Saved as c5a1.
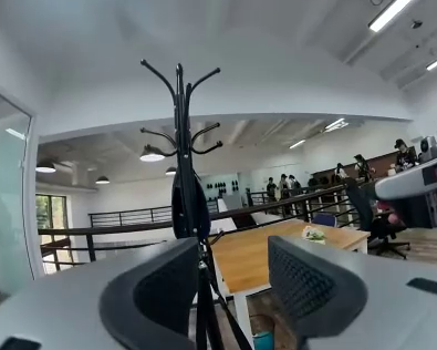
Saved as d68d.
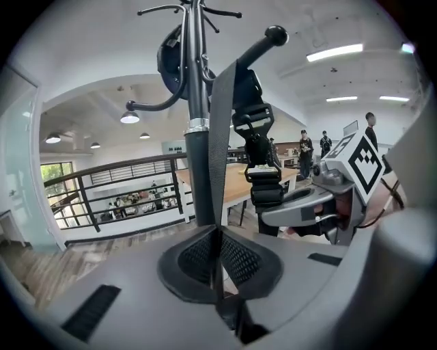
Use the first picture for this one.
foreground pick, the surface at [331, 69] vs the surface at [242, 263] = the surface at [242, 263]
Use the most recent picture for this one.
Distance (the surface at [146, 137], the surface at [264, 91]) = 19.4 feet
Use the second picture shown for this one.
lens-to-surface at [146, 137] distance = 16.1 feet
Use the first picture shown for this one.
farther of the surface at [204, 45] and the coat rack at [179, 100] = the surface at [204, 45]
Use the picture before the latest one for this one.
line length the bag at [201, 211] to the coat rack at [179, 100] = 1.4 feet
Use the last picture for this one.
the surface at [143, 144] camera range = 18.7 feet
